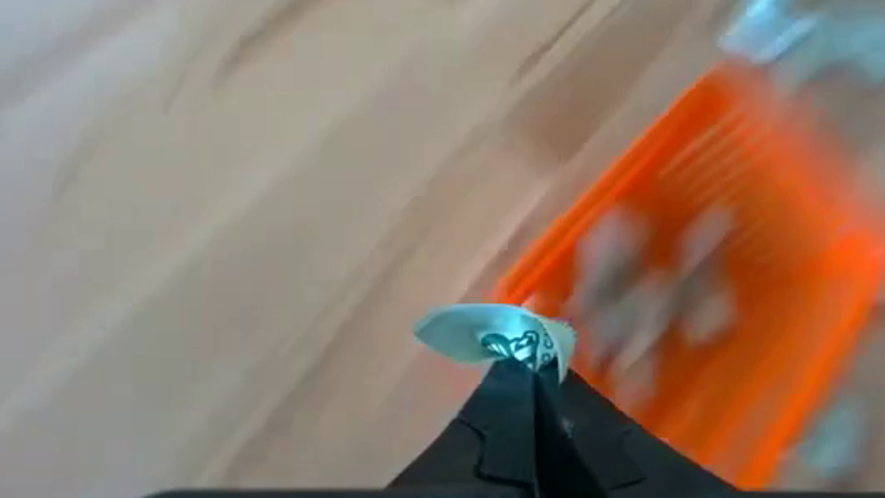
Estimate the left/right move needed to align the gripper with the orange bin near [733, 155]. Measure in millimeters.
right: 101 mm

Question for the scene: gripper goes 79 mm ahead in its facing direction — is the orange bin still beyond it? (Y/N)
Y

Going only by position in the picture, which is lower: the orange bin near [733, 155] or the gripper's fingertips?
the gripper's fingertips

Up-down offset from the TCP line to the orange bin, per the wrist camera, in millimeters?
up: 29 mm

